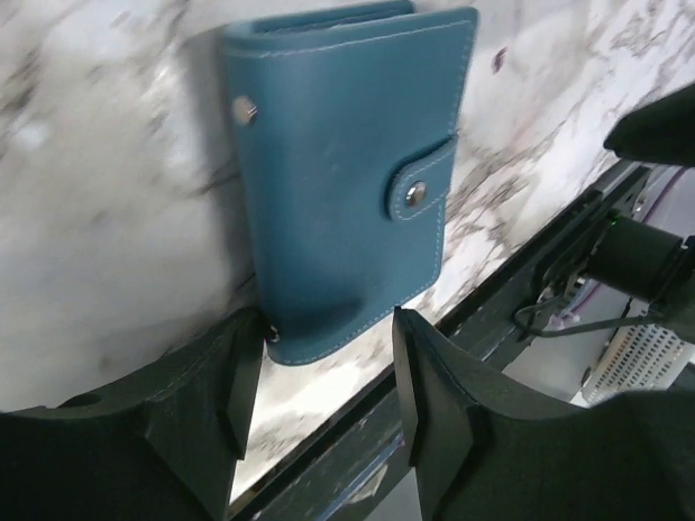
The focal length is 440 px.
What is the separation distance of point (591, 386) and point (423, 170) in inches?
36.12

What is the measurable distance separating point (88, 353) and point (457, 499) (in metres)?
0.10

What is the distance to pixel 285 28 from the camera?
0.354ft

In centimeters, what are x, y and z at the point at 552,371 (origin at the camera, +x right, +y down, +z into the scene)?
(27.4, 14.8, 58.4)

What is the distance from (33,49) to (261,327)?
0.09m

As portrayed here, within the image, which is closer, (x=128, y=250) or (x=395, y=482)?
(x=128, y=250)

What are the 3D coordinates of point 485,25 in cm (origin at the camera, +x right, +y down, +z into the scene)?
(5.3, -9.1, 16.9)

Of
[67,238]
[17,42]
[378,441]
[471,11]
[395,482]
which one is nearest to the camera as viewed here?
[17,42]

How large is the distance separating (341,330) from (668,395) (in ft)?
0.41

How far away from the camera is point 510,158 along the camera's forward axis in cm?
23.3

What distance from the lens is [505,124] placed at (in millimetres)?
213

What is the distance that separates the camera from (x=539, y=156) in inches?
10.13

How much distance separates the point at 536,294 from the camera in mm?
363

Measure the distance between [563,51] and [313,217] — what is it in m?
0.18

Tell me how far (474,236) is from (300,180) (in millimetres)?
156

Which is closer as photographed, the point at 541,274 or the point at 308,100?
the point at 308,100

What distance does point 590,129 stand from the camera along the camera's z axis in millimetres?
293

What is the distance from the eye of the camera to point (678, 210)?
62.0cm

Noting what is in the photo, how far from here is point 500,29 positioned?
0.18 m

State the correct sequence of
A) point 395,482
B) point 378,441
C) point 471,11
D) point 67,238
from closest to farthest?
point 67,238
point 471,11
point 378,441
point 395,482

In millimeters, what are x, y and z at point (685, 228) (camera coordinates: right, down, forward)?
(485, -46, 626)

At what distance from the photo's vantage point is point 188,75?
10.2cm

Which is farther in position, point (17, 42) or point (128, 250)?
point (128, 250)
